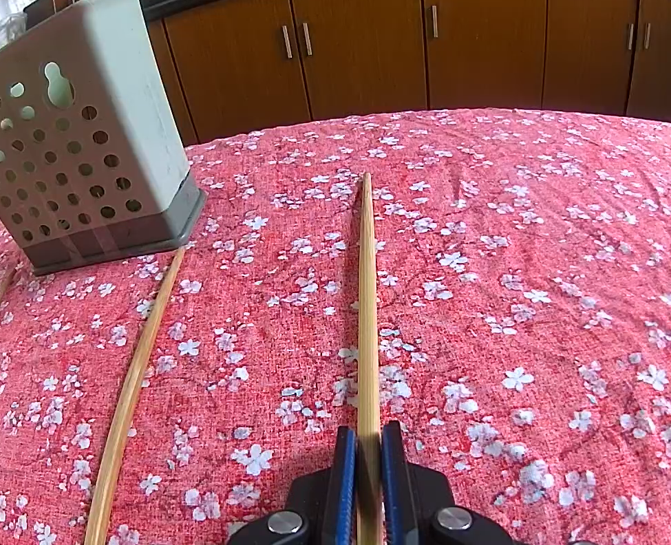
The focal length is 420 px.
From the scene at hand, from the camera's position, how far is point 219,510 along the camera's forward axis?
115mm

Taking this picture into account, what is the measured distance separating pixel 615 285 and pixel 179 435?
19.2cm

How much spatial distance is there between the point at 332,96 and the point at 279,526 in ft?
4.50

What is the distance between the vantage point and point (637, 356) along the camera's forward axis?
130mm

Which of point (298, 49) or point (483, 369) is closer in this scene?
point (483, 369)

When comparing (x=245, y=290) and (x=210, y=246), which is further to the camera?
(x=210, y=246)

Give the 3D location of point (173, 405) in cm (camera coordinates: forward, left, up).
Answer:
(14.9, 6.3, -4.9)

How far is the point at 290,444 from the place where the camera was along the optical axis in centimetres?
13.1

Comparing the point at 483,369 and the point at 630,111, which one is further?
the point at 630,111

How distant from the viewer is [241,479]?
123mm

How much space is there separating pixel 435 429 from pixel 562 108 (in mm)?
1577

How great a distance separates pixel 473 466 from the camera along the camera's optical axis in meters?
0.12

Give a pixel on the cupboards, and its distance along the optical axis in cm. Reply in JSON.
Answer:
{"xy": [356, 45], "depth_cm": 118.1}

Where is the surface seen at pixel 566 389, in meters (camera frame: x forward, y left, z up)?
(0.128, -0.080, -0.039)

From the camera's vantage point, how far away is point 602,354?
0.14 metres

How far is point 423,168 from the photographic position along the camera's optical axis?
0.25 metres

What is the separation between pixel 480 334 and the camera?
15.2 centimetres

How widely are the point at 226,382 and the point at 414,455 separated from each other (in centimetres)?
7.5
